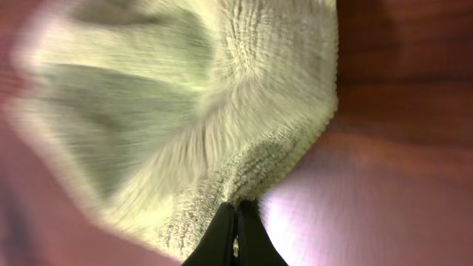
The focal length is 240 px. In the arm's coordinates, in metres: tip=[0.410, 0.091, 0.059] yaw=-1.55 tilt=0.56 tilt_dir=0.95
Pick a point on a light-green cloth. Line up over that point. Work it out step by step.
Light-green cloth: at (174, 111)
Going straight down, the gripper lands at: (281, 176)
Offset right in the picture: about -0.076 m
Offset up in the picture: about 0.042 m
Picture right, in the arm's axes = (cos(yaw), sin(yaw)) = (cos(-1.55), sin(-1.55)) = (0.021, -1.000)
Picture up, in the arm's axes = (-sin(yaw), cos(yaw)) = (1.000, 0.021)
Move = offset right * picture right + offset up * picture up = -0.076 * (0.021, -1.000) + 0.042 * (1.000, 0.021) = (0.040, 0.077) m
Target = tip + move = (0.410, 0.091) + (0.040, 0.077) = (0.450, 0.168) m
Distance to move = sqrt(0.040^2 + 0.077^2) = 0.087 m
Lined up before the move (within 0.02 m)? 0.087 >= 0.02, so no
